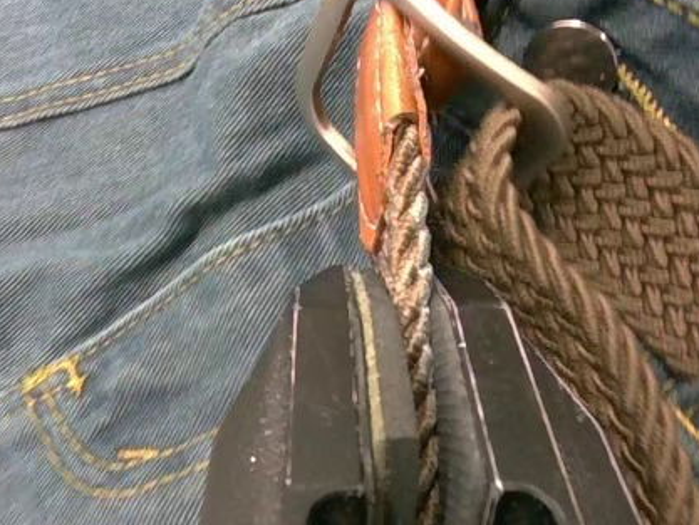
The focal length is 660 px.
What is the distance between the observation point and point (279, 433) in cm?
6.1

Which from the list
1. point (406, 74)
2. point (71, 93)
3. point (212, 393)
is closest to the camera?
point (406, 74)

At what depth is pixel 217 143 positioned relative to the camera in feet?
0.400

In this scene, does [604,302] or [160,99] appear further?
[160,99]

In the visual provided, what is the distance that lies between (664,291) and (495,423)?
0.131ft

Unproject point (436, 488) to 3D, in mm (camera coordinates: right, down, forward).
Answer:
(9, 23, 67)

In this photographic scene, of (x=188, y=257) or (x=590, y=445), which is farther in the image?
(x=188, y=257)

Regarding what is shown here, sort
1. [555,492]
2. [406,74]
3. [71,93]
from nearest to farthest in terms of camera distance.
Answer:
[555,492] → [406,74] → [71,93]

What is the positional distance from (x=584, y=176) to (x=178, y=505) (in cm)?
8.3

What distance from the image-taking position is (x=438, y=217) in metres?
0.088

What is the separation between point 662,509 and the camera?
7.2cm

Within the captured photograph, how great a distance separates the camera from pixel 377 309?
0.072 meters

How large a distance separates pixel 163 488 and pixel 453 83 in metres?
0.082

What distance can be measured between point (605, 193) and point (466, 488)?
0.160ft

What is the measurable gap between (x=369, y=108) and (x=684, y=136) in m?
0.042

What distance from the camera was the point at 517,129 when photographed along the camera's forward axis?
8.3 cm

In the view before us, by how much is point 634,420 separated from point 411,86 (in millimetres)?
47

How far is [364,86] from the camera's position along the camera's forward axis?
0.085 m

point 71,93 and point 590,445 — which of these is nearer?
point 590,445

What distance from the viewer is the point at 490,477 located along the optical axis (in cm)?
5.7

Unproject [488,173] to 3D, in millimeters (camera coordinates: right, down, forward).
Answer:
(18, -11, 83)

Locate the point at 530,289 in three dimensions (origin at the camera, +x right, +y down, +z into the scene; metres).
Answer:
(0.022, 0.003, 0.082)

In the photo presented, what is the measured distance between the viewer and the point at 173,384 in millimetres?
116
